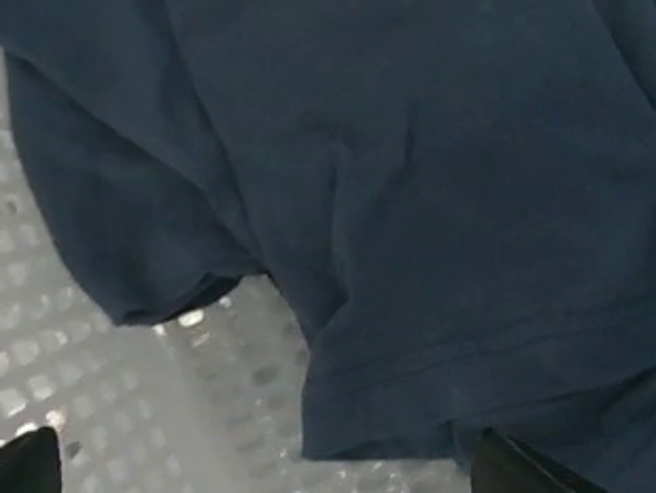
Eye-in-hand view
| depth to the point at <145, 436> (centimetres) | 25.0 |
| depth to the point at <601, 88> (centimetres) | 24.9 |
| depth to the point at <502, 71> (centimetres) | 25.1 |
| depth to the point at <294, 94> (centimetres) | 24.2 |
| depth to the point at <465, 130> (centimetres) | 24.7 |
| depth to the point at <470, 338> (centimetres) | 23.9 |
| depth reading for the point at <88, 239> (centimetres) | 23.6 |
